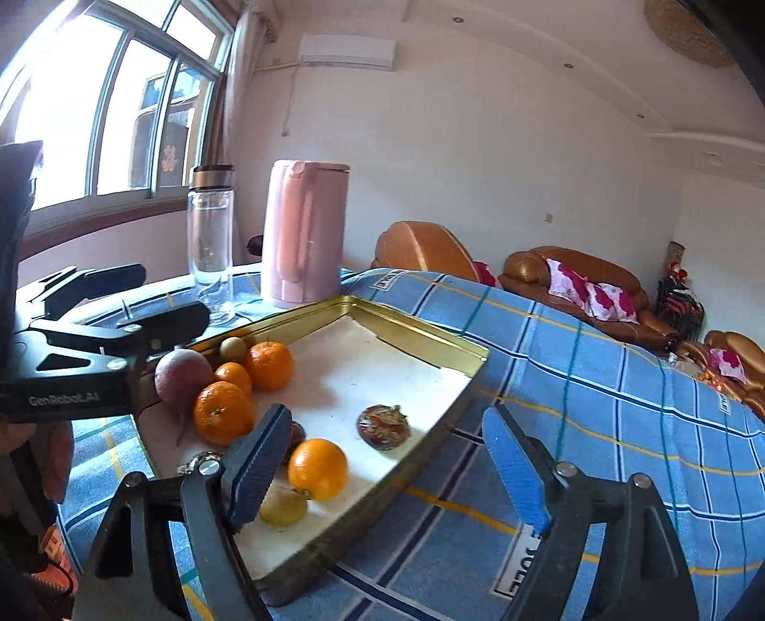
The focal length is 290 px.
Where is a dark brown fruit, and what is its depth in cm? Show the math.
Location: (383, 428)
Opposite edges: (361, 437), (405, 416)
Span in the image = √((405 - 361)² + (437 - 416)²) = 49 px
Actual span ≈ 3.7 cm
Distance from the camera = focal length · actual span / span in the image = 290 · 3.7 / 49 = 21.9 cm
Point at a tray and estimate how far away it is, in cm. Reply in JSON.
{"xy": [359, 354], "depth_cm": 32.7}
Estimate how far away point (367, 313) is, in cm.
36.5
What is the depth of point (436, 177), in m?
2.228
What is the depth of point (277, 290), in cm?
42.5
